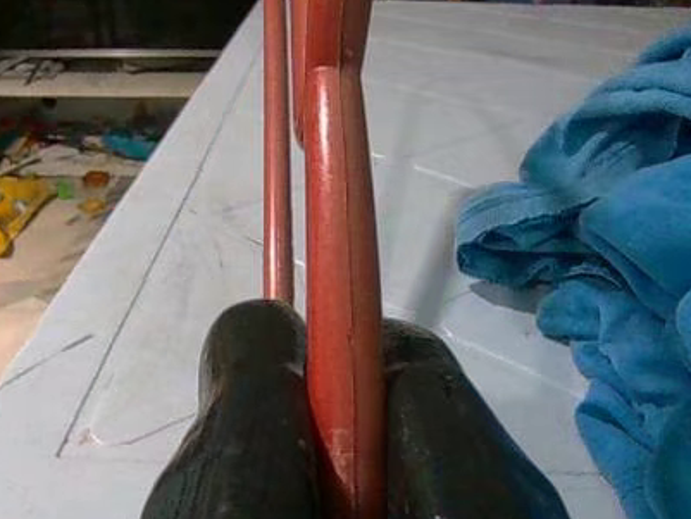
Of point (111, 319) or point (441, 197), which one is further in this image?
point (441, 197)

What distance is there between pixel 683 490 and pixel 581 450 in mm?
41

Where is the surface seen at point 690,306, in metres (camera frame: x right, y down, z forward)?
(0.085, 0.012, 0.181)

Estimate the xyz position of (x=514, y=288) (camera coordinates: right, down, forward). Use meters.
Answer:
(0.062, 0.011, 0.267)

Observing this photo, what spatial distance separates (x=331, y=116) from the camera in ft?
0.292

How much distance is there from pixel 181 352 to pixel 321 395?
0.164 metres

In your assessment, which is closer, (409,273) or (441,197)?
(409,273)

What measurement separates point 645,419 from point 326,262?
14.5 cm

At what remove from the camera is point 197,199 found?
12.94 inches

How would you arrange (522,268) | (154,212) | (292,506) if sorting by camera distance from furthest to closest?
(154,212)
(522,268)
(292,506)

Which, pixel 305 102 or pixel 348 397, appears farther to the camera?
pixel 305 102

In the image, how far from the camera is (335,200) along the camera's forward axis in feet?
0.265

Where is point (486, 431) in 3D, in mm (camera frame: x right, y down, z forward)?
(13, 16, 65)

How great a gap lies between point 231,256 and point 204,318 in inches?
1.83

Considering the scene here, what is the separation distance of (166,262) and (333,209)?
206 mm

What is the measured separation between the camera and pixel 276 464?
5.9cm

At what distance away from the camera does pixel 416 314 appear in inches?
9.90

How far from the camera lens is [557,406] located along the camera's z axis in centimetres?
21.2

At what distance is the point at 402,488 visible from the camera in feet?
0.203

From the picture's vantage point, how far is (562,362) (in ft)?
0.757

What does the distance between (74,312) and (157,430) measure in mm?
70

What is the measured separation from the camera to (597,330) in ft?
0.741

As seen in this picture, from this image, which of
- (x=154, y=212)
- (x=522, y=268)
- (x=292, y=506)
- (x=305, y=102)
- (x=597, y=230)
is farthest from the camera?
(x=154, y=212)
